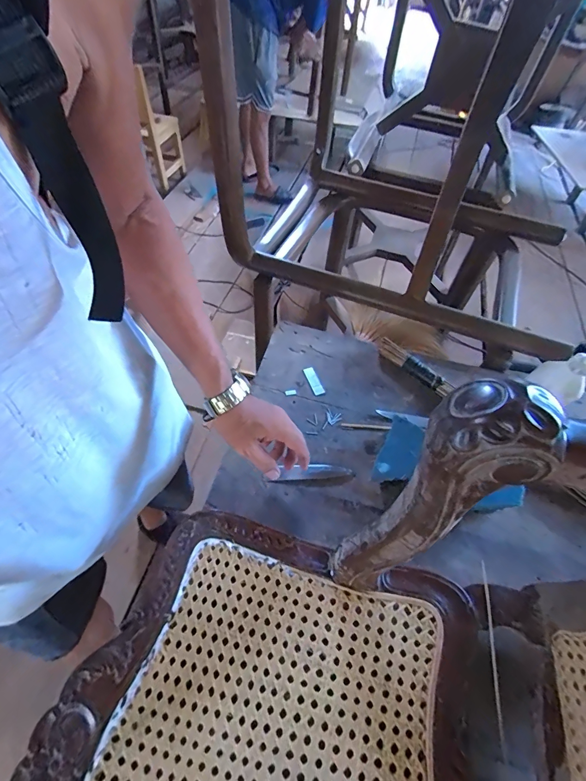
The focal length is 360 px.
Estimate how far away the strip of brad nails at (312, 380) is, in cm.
66.9
